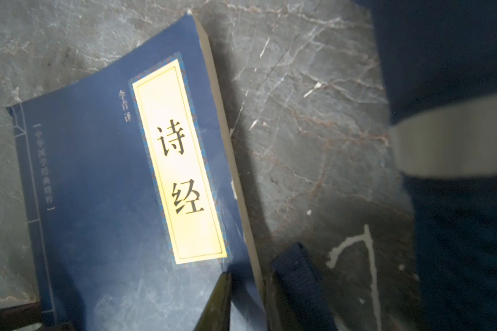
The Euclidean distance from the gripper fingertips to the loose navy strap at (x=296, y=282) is 2.3cm.
